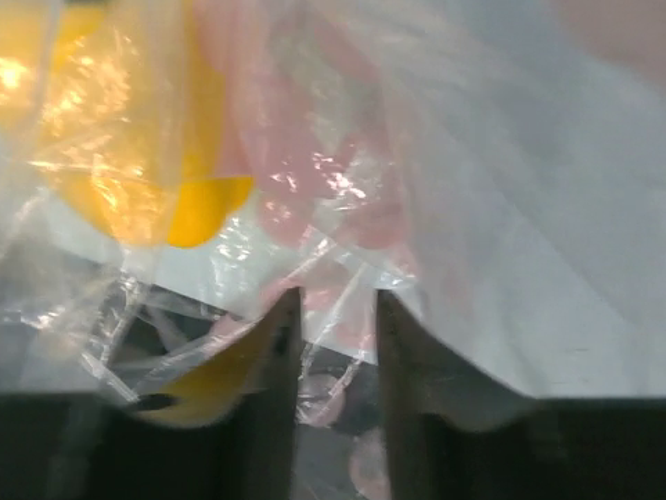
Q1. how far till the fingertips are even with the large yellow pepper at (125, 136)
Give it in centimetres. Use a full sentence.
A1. Along the tool axis, the large yellow pepper at (125, 136) sits beyond the tool tip by 8 centimetres.

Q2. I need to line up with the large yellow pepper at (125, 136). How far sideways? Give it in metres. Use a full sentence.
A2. Relative to the jaws, the side-to-side position of the large yellow pepper at (125, 136) is 0.08 metres left.

